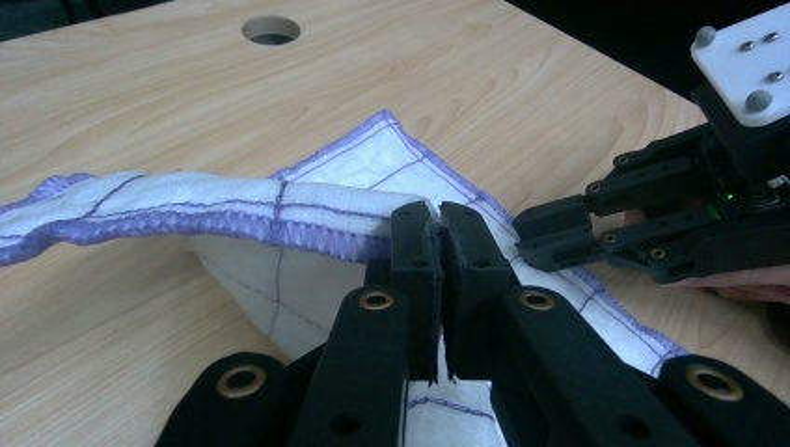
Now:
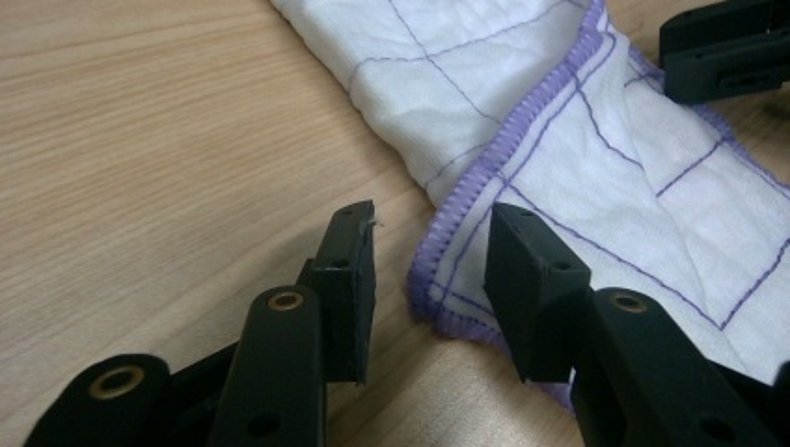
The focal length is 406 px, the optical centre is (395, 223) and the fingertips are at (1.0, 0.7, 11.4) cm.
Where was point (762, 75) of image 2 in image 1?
[581, 259]
